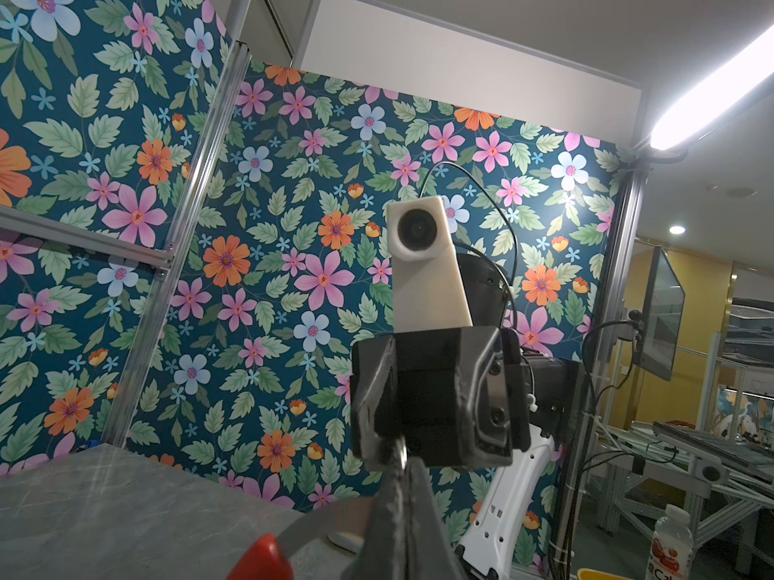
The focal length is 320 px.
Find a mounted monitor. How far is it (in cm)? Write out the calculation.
Position in the image: (663, 303)
Edge pixels: (651, 372), (669, 264)
Size in pixels = √((669 − 651)² + (372 − 264)²) = 109 px
Physical size ≈ 20.2 cm
Distance from the camera = focal length × physical size ÷ size in pixels = 320 × 20.2 ÷ 109 = 59.3 cm
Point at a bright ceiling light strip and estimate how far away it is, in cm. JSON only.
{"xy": [734, 73], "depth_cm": 48.8}
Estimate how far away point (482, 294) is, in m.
0.271
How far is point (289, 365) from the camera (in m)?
0.766
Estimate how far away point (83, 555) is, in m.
0.444
